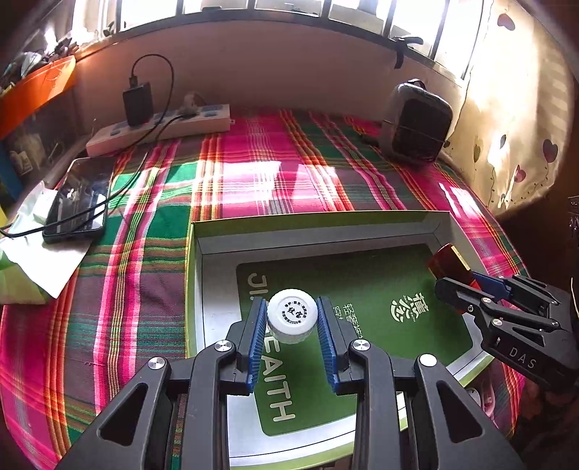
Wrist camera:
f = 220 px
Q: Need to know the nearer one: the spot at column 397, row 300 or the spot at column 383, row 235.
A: the spot at column 397, row 300
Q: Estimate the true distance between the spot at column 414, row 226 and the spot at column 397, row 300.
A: roughly 0.079 m
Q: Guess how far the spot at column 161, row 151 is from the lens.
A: About 0.253 m.
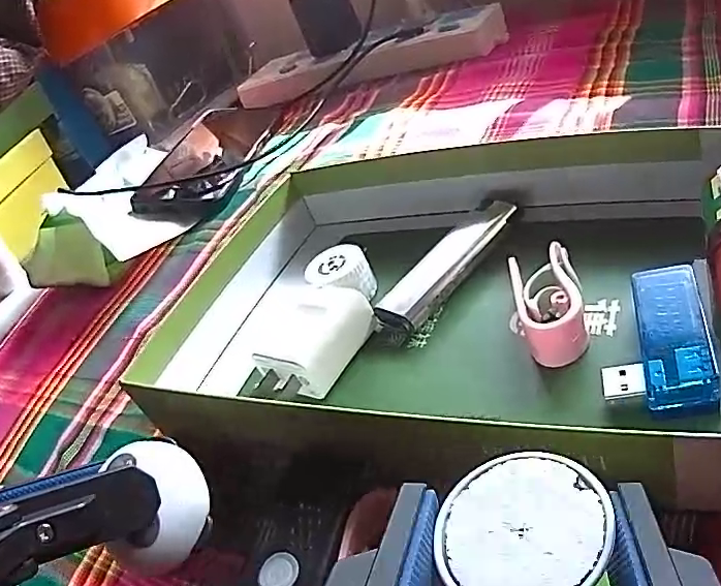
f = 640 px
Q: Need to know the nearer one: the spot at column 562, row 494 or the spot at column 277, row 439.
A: the spot at column 562, row 494
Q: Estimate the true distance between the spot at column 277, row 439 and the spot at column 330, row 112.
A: roughly 0.359 m
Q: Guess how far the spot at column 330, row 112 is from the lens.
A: About 0.508 m.
